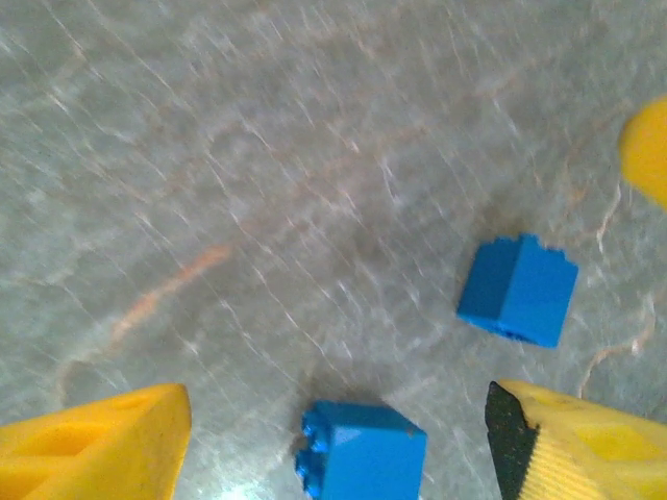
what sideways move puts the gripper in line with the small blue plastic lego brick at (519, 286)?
78 mm right.
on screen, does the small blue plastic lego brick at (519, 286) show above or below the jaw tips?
Above.
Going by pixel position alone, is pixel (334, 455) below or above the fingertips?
Below.
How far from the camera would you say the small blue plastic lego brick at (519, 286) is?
171 mm.
